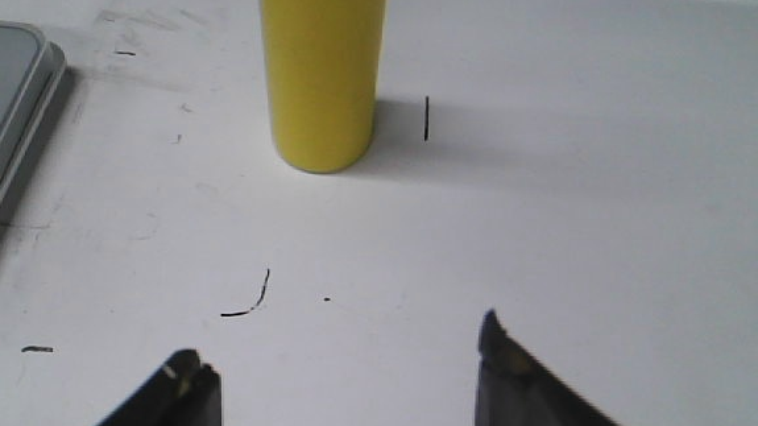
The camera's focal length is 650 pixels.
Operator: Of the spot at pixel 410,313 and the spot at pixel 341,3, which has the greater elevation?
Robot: The spot at pixel 341,3
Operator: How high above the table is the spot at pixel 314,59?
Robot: 9.6 centimeters
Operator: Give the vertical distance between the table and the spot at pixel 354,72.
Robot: 8.1 centimeters
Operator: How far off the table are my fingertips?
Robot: 20.1 centimeters
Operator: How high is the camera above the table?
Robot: 31.6 centimeters
